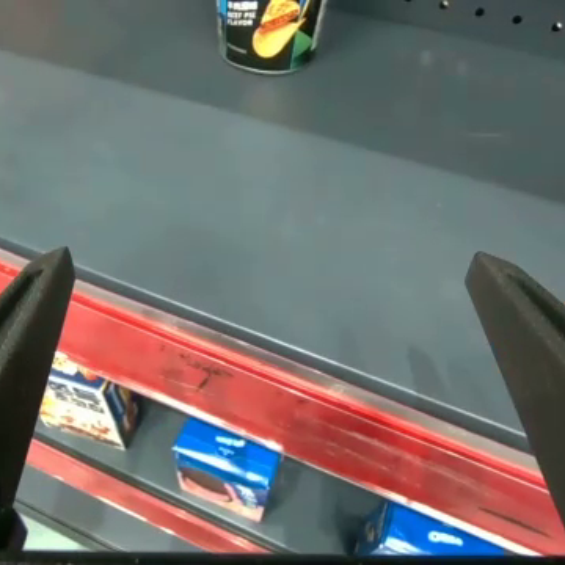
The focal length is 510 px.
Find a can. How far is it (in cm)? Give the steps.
Pixel: (269, 29)
Opposite edges: (220, 36), (317, 36)
Span in pixels = 317 - 220 = 97 px
True span ≈ 6.6 cm
Distance = focal length * true span / span in pixels = 510 * 6.6 / 97 = 34.7 cm
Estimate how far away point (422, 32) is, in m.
0.40
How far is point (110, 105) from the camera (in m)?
0.32
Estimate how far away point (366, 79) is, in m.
0.35
